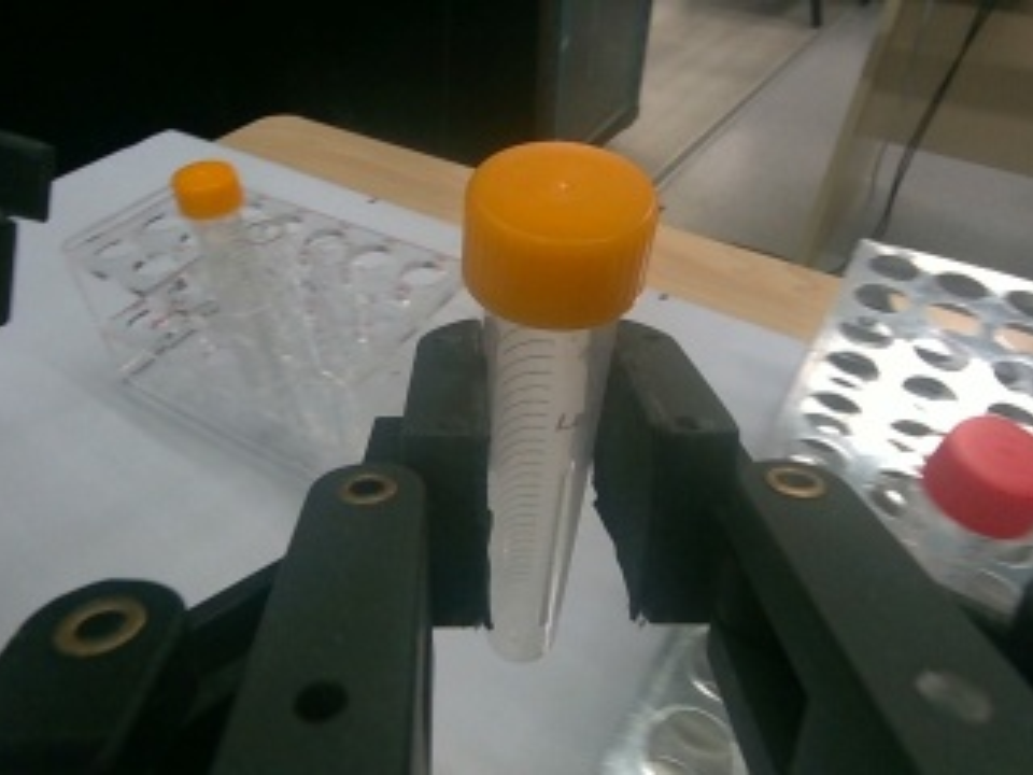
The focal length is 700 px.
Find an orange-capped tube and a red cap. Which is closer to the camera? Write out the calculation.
Orange-capped tube: pixel (560, 224), depth ≈ 6.2 cm
Red cap: pixel (995, 482), depth ≈ 11.8 cm
Comparison: 6.2 < 11.8
Closer: orange-capped tube
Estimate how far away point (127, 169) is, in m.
0.491
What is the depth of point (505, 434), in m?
0.085
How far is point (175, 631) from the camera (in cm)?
5.6
